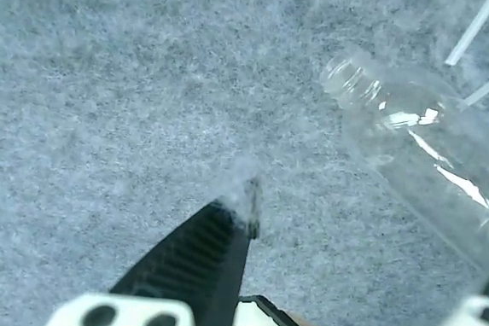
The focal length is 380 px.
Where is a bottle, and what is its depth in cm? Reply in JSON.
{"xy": [408, 129], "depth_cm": 15.8}
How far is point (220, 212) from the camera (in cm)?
11.3
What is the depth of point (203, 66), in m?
0.152
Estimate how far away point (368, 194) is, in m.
0.177
